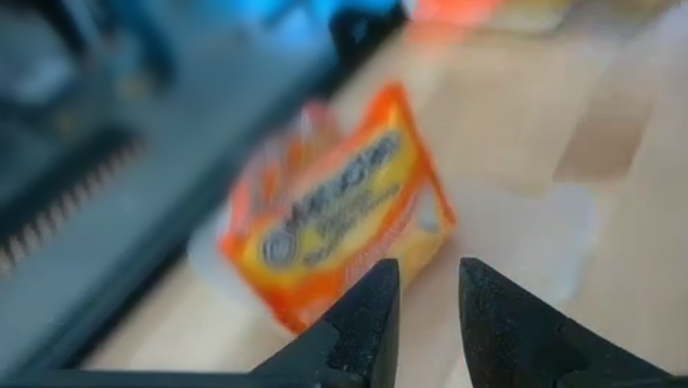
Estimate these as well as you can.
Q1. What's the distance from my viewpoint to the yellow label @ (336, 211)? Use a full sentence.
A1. The estimated depth of the yellow label @ (336, 211) from the camera is 253 millimeters.

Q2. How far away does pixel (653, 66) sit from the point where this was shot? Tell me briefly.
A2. The range from the camera to pixel (653, 66) is 382 millimeters.

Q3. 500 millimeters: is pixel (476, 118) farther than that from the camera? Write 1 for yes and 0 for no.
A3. 0

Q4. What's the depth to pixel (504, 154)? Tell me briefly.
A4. Looking through the camera, pixel (504, 154) is about 370 millimeters away.

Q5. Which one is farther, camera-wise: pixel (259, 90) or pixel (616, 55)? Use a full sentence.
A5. Between pixel (259, 90) and pixel (616, 55), the more distant from the lens is pixel (259, 90).

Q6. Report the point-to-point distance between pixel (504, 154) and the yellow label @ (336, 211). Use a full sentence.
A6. The segment joining pixel (504, 154) and the yellow label @ (336, 211) has a length of 182 millimeters.

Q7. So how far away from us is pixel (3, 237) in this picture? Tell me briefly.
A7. Along the camera's viewing axis, pixel (3, 237) is 2143 millimeters out.

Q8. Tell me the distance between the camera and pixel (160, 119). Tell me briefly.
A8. The depth at pixel (160, 119) is 2446 millimeters.

